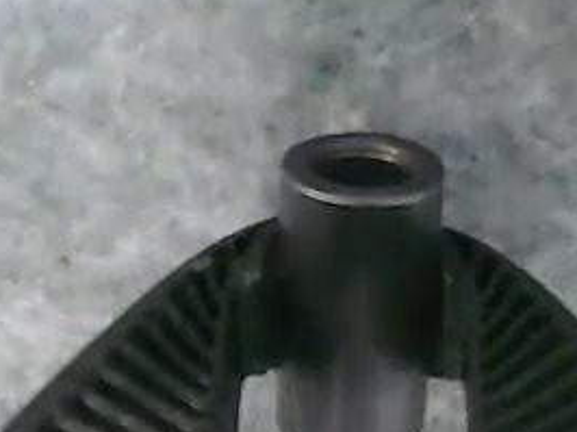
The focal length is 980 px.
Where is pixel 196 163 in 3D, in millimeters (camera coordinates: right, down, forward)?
(-12, -7, 129)

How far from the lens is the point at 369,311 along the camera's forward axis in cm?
11.1

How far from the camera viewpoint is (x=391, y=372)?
115 mm

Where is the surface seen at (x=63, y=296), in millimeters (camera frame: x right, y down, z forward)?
(-29, 10, 139)

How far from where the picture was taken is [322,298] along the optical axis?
0.366 ft

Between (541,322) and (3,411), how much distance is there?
0.262 ft

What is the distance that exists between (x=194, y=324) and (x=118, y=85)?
3.5 cm

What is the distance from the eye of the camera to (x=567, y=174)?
0.405 ft

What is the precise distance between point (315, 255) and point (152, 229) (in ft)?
0.105

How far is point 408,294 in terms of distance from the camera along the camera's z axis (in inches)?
4.37

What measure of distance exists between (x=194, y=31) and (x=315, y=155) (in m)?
0.023

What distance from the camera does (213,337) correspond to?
0.353ft

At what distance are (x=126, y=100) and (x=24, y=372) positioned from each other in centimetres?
4.2

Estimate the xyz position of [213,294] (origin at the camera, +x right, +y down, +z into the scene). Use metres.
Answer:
(-0.008, 0.009, 0.113)

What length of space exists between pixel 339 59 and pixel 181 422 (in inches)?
1.90

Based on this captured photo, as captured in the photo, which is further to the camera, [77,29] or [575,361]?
[77,29]

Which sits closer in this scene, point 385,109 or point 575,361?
point 575,361

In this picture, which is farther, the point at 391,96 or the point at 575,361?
the point at 391,96

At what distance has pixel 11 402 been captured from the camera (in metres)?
0.146

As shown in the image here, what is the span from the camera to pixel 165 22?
0.123 m

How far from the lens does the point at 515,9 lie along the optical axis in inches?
4.57
